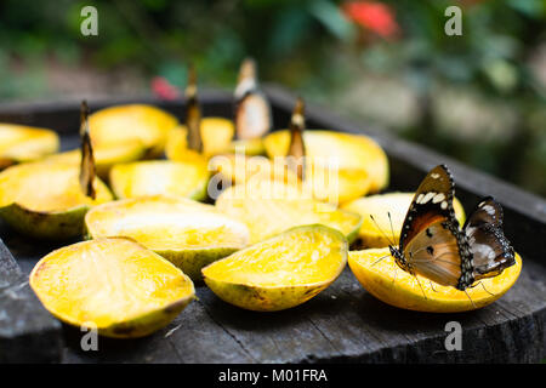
Operator: Compute the depth of pixel 515,223 in camera coordinates.
Options: 27 inches | 57 inches
Robot: 27 inches
Operator: What's farther from the viewpoint: pixel 464,280 or pixel 44,214?
Options: pixel 44,214 | pixel 464,280
Robot: pixel 44,214
Operator: Is pixel 266,295 nearer than 27 inches to the camera or not?
Options: No | Yes
Robot: Yes
Operator: Kindly provide the distance between pixel 464,280 and the ripe mango slice at pixel 432,290. Roughly is fine.
Robot: 1 inch
Operator: depth of the ripe mango slice at pixel 432,290
Options: 22 inches | 49 inches | 5 inches | 10 inches
Robot: 22 inches
